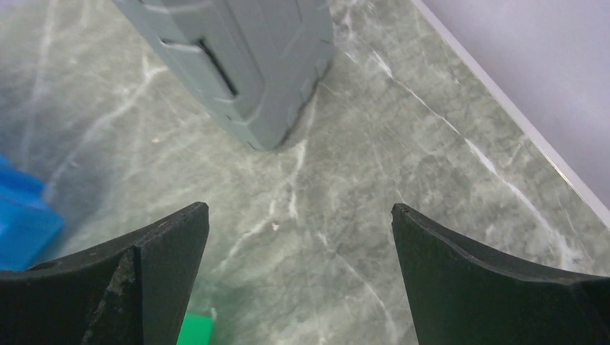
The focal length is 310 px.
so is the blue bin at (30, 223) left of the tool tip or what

yes

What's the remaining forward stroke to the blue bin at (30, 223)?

25 millimetres

